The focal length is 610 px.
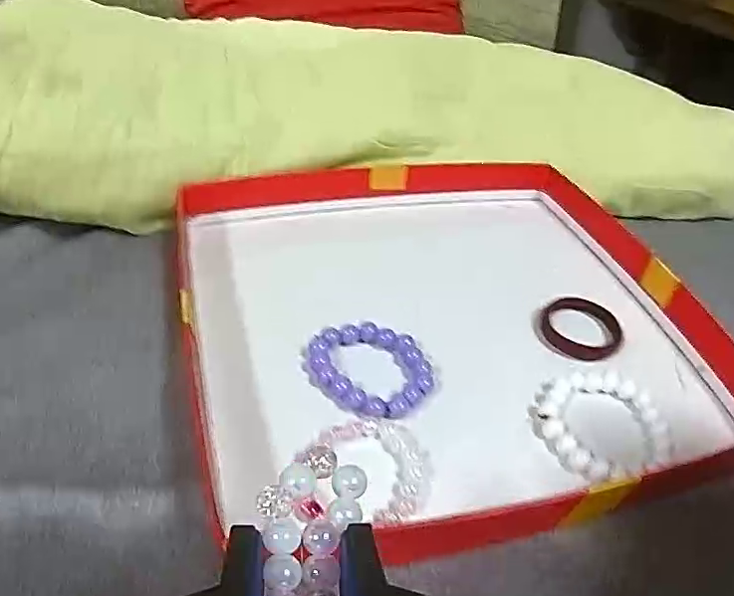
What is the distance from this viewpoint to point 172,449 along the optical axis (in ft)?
0.77

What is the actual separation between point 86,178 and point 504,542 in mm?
308

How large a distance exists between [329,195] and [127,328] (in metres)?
0.17

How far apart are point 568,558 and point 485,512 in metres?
0.05

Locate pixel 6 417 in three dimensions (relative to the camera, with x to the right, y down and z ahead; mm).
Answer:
(-159, 49, 233)

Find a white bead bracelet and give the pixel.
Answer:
[598, 423]

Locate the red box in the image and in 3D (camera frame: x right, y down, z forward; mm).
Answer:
(672, 292), at (179, -9, 325)

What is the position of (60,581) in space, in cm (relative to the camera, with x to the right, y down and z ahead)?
(-10.4, 9.6, 17.4)

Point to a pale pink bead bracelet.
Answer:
(383,466)

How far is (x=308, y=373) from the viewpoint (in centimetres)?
27.1

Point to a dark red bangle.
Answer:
(580, 328)

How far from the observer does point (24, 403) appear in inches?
9.53

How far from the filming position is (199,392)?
0.23 metres

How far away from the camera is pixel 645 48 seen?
1031mm

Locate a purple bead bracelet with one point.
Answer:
(370, 368)

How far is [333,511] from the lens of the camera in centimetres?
12.2

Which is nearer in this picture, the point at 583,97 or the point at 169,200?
the point at 169,200

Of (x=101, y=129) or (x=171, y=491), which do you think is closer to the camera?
(x=171, y=491)

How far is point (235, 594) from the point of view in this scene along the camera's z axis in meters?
0.09

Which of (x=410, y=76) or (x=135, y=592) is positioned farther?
(x=410, y=76)

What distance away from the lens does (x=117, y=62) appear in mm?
395

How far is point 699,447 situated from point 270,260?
252 mm
